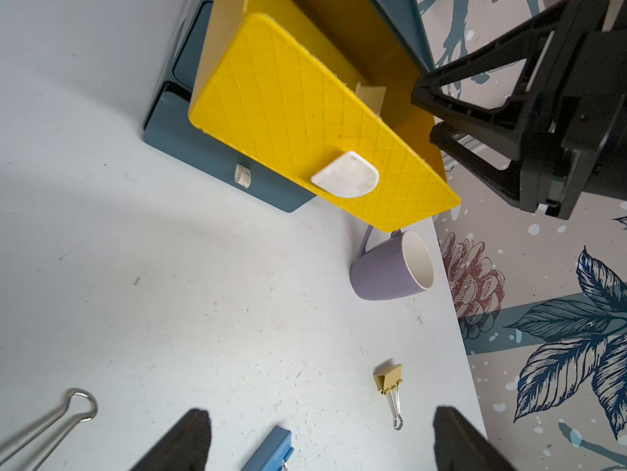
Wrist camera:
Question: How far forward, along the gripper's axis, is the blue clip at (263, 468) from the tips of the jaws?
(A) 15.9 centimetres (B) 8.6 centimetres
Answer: B

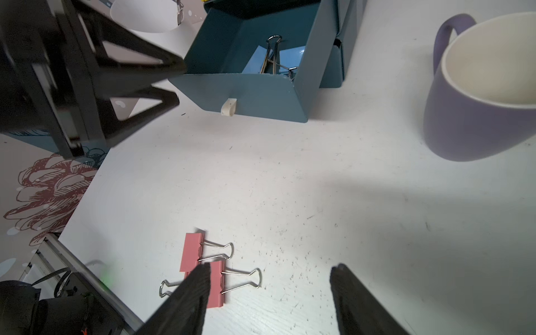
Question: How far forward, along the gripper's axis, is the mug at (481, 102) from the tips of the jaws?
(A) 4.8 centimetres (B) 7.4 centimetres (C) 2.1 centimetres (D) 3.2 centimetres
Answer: B

